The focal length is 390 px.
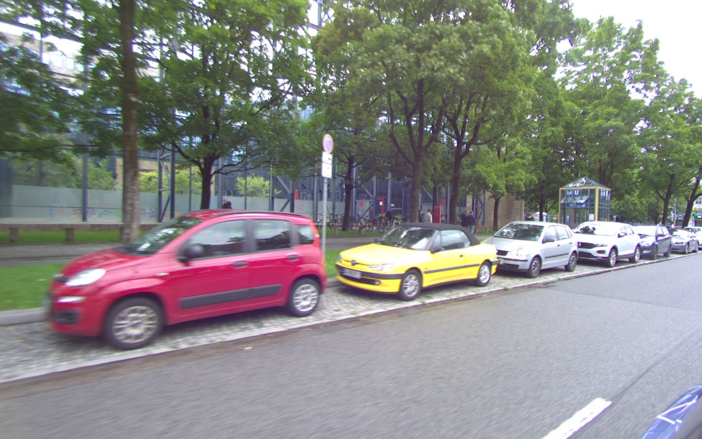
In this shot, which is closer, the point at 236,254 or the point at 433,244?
the point at 236,254

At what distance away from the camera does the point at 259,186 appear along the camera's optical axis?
34.7 metres

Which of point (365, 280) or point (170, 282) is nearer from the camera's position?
point (170, 282)

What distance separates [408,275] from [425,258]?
23.6 inches

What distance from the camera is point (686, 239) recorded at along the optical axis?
1999 centimetres

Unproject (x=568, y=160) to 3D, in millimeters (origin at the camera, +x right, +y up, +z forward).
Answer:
(21674, 5611, 38856)

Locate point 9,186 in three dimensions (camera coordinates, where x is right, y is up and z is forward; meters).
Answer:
(-17.40, 1.60, 20.20)

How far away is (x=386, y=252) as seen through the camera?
739cm

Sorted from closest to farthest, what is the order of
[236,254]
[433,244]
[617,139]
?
[236,254], [433,244], [617,139]

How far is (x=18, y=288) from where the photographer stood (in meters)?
6.08

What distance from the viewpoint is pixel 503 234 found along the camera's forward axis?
1131 cm

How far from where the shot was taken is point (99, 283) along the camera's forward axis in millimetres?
4194

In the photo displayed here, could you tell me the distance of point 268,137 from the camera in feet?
46.4

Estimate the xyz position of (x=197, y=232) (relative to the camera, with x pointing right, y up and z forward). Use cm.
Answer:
(-190, -16, 489)

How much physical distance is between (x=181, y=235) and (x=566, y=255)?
10693 millimetres

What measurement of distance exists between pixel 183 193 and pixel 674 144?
112ft

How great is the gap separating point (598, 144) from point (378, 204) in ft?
63.1

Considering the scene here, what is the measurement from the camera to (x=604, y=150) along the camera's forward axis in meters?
27.3

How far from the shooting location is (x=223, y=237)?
6.02 meters

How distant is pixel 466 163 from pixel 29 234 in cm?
2184

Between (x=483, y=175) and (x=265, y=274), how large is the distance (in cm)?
2237

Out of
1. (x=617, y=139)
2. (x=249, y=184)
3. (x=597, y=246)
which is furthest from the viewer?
(x=249, y=184)

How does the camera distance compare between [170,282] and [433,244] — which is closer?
[170,282]
